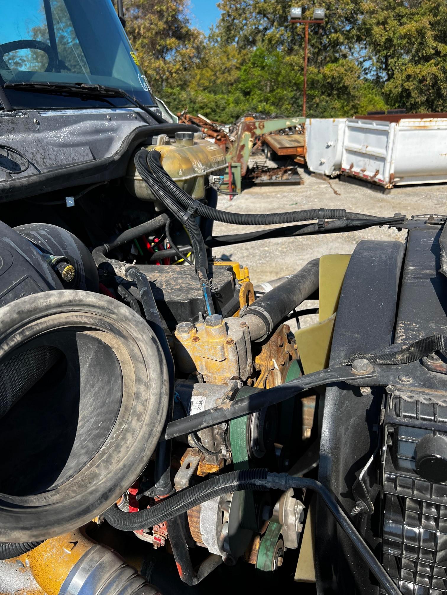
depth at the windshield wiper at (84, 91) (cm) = 201.5
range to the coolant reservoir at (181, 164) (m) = 2.033
